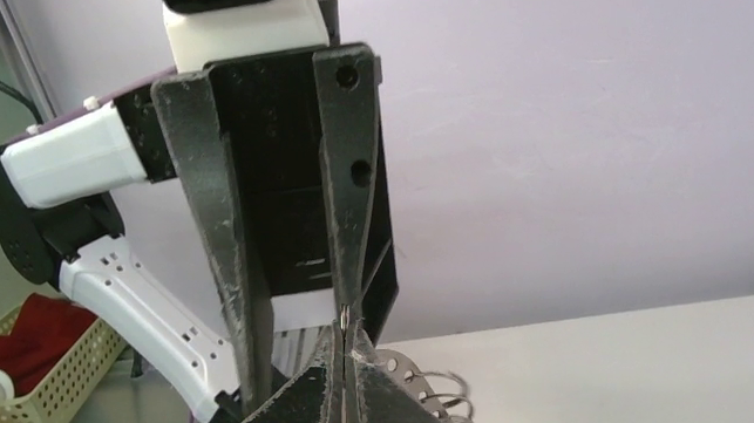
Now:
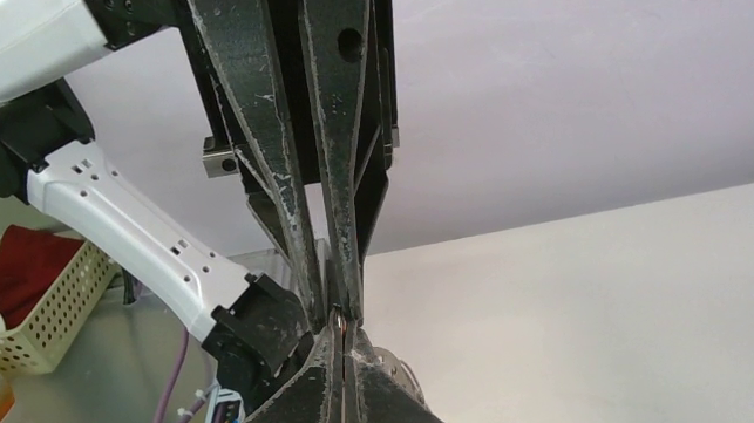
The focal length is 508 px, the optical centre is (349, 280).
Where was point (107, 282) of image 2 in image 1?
[117, 355]
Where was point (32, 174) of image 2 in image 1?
[65, 264]
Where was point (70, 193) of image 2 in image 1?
[97, 282]
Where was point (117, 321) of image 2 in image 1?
[123, 394]
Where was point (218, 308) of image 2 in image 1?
[222, 393]
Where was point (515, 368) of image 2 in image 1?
out of view
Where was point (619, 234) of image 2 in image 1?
[616, 339]
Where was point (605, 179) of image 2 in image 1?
[603, 283]
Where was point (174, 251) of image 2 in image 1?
[184, 337]
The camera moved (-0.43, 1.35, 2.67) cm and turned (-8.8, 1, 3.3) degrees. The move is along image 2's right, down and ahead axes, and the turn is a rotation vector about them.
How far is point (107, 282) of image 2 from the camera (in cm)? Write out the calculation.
Match in image 1: (117, 355)
Lens distortion: small
Corrected for the turn = (117, 355) rotated by (8.8, -1, -3.3) degrees = (112, 290)
Parallax in y = 290 - 282 = 8 px, too small to triangulate
Depth ≈ 78.8 cm
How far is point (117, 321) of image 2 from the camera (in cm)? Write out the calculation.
Match in image 1: (123, 394)
Lens distortion: small
Corrected for the turn = (123, 394) rotated by (8.8, -1, -3.3) degrees = (123, 328)
Parallax in y = 328 - 321 = 7 px, too small to triangulate
Depth ≈ 71.8 cm
